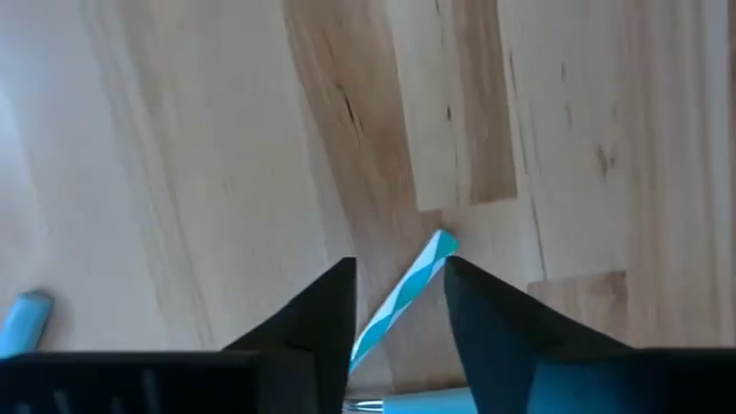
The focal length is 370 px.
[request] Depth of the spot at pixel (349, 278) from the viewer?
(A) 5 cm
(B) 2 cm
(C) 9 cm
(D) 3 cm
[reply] (C)
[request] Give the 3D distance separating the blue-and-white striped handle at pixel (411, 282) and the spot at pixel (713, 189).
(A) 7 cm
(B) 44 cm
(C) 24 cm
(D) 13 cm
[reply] (D)
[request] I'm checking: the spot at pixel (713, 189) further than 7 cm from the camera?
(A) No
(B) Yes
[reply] (B)
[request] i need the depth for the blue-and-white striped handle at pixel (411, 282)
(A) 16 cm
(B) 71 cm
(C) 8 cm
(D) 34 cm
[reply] (A)
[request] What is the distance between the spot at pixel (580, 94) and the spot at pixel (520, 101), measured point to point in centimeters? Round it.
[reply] 2 cm
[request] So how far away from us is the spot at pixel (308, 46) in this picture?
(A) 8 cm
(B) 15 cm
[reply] (B)
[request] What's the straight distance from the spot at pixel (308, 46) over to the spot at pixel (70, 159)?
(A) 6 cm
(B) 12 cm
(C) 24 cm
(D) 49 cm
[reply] (B)
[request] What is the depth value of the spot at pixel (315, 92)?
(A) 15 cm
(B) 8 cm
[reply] (A)
